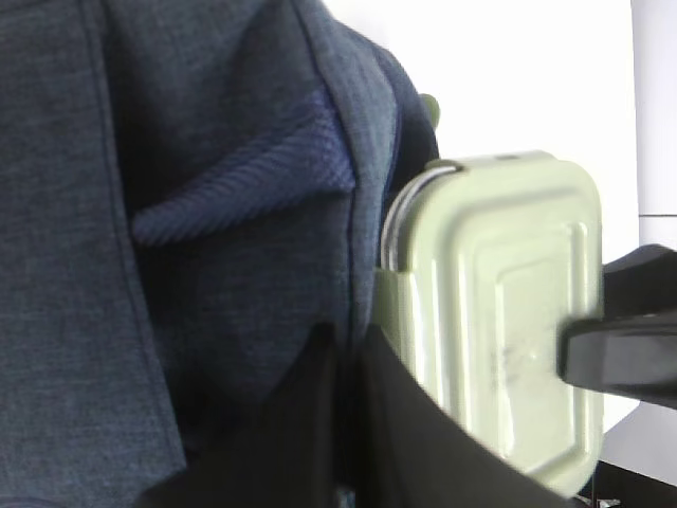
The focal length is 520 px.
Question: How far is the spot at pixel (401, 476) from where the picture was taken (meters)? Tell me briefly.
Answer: 0.062 m.

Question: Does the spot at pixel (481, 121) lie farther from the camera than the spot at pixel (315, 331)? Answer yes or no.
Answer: Yes

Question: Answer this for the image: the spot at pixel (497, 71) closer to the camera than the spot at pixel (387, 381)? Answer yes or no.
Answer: No

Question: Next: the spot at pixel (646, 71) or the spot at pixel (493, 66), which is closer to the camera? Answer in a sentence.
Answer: I'd say the spot at pixel (493, 66).

